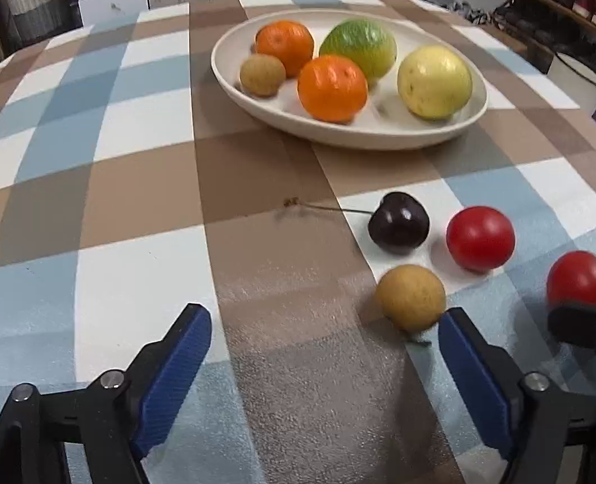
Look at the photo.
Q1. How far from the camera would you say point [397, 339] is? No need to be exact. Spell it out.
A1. Sixteen centimetres

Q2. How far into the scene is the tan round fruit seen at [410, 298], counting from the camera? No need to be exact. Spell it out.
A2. Fourteen centimetres

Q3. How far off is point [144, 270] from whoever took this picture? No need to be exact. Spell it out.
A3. Eighteen centimetres

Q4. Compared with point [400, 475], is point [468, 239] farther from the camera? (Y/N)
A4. Y

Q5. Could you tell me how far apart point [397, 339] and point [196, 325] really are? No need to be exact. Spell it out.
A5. Ten centimetres

